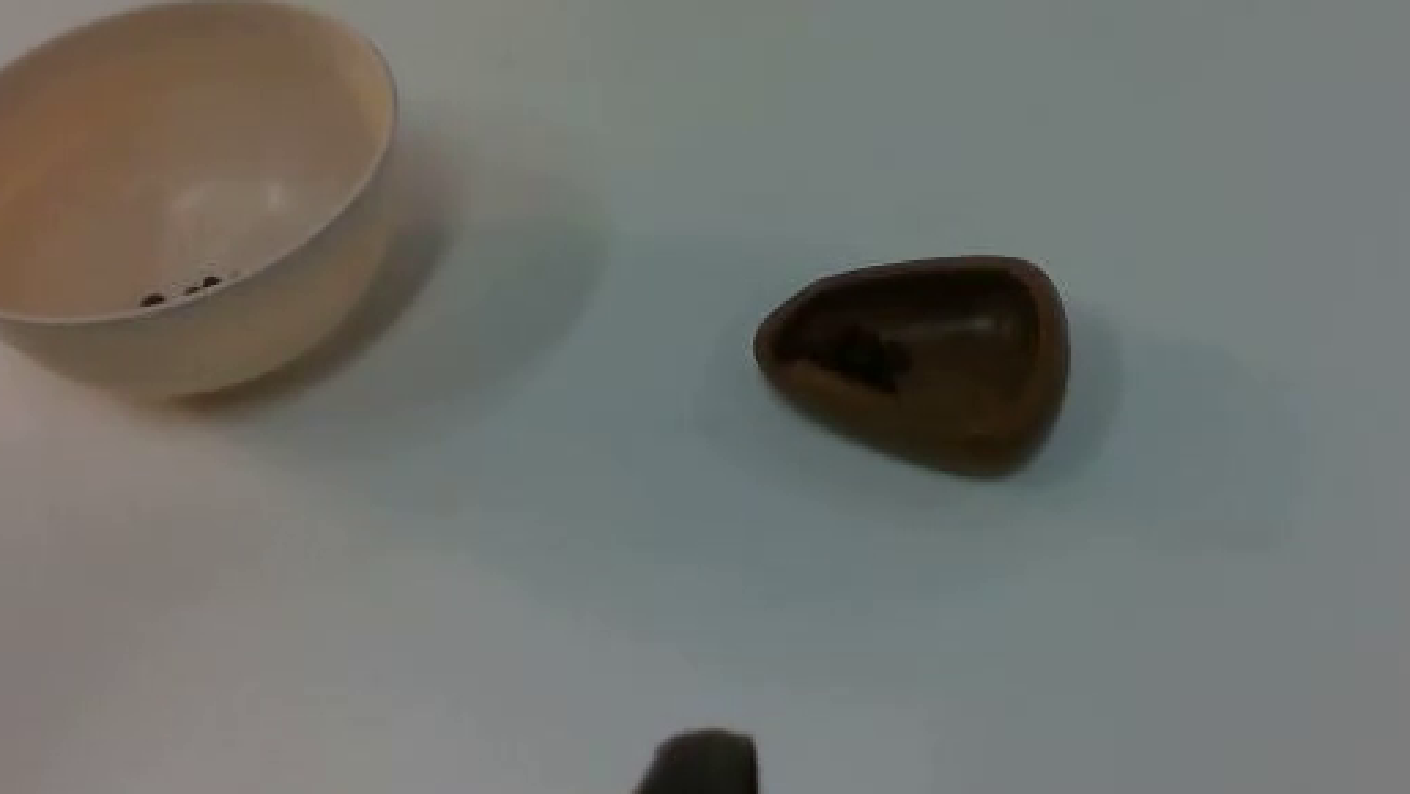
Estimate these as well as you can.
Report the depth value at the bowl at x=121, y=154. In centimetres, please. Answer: 56.3 centimetres.
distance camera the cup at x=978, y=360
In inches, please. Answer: 20.0 inches.
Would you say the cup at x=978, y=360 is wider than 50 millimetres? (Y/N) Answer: Y.
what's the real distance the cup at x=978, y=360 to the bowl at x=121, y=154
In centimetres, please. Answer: 29.6 centimetres.
